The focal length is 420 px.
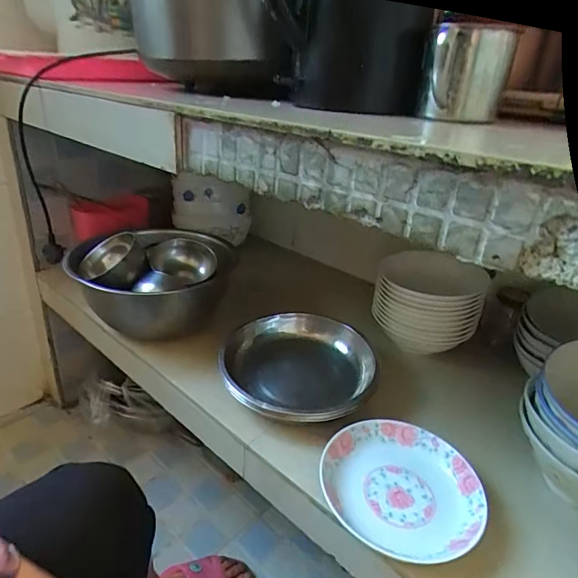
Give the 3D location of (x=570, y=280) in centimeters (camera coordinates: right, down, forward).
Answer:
(17.5, -0.5, 26.4)

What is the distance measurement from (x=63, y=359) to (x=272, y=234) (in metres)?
0.625

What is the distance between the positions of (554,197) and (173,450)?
93.0 cm

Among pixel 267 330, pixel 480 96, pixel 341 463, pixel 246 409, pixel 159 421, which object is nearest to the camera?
pixel 480 96

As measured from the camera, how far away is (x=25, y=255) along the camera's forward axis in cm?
89.8

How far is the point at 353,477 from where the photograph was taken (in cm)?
48.9

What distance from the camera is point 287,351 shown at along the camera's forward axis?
0.699 meters

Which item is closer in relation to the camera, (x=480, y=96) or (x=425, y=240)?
(x=425, y=240)

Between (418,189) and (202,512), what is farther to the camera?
(202,512)

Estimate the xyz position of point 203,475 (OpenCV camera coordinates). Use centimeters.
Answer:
(-18.5, 40.5, 91.8)

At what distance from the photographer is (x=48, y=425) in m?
1.029

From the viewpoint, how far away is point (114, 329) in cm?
70.9

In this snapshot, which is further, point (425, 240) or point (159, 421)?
point (159, 421)

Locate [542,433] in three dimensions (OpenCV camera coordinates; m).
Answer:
(0.278, 0.158, 0.465)

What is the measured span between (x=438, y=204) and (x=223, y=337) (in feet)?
1.701

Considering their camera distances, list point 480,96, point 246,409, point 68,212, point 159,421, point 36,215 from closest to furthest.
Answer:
point 480,96 → point 246,409 → point 36,215 → point 68,212 → point 159,421

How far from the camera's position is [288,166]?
0.384 meters

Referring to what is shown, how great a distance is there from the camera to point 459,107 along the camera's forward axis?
437mm

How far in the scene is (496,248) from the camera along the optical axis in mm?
279

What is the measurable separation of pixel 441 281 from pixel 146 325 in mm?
625

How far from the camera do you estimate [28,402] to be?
42.52 inches

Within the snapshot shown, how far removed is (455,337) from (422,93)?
1.357ft

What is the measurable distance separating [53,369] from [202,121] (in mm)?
871
